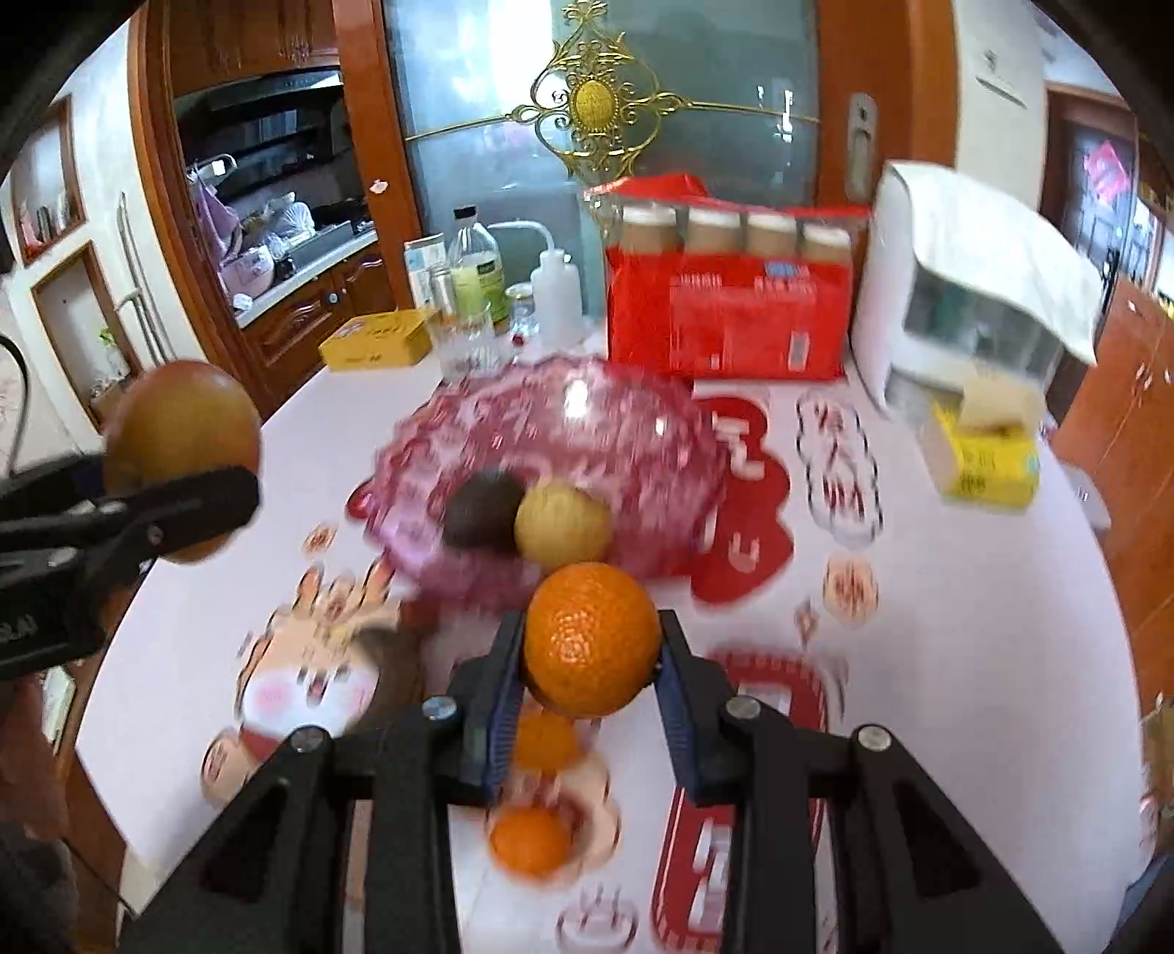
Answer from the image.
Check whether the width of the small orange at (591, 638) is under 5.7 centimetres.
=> yes
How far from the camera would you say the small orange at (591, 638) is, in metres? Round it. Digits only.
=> 0.10
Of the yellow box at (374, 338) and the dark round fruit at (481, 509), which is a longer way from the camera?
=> yellow box
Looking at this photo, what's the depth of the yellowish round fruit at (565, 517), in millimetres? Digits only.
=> 287
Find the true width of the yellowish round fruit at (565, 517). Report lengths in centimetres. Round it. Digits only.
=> 7
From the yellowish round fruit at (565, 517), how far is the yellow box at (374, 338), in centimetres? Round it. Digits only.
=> 48
